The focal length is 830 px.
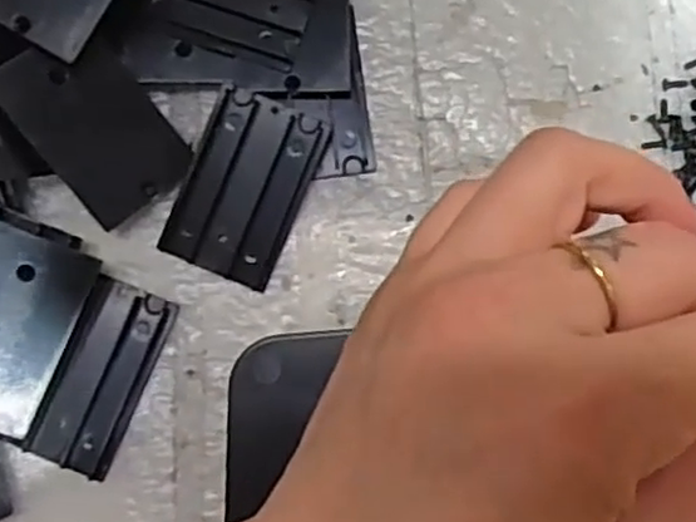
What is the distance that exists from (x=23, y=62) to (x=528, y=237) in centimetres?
15.7

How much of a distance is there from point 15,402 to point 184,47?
0.117 metres

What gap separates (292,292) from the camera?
258 millimetres

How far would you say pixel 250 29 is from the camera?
25.3 centimetres

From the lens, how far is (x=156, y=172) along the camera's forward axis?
0.846 feet

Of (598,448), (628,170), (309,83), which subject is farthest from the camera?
(309,83)

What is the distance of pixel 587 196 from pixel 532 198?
0.013 m

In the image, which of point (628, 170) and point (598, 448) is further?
point (628, 170)

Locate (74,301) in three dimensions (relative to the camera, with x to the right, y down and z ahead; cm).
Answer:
(-8.0, 1.1, 24.6)

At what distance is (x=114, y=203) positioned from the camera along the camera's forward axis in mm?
252

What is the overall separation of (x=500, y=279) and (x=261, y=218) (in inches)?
4.73

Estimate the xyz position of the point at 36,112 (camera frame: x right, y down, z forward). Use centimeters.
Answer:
(-8.9, -4.3, 24.0)

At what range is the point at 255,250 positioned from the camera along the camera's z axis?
25.3 cm

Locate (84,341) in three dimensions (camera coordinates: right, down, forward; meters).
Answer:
(-0.077, 0.023, 0.248)

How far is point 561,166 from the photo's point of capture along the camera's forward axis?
0.160m

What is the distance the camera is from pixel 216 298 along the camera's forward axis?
0.257 m

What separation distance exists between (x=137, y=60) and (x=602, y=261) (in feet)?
0.543

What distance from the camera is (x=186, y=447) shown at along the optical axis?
25.3 centimetres

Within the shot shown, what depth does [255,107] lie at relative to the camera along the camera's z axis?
0.252 metres

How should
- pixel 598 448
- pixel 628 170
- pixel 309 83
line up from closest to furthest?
pixel 598 448 → pixel 628 170 → pixel 309 83

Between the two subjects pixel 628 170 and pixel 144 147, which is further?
pixel 144 147

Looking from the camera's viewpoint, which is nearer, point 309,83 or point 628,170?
point 628,170

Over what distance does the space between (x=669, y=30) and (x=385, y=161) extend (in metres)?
0.104
